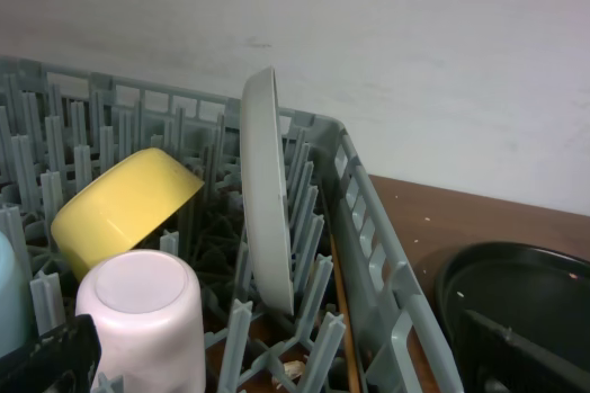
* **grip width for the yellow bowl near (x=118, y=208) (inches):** 2
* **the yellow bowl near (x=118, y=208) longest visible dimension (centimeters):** 11
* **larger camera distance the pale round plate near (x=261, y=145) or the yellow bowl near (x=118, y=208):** yellow bowl
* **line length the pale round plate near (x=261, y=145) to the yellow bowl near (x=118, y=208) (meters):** 0.12
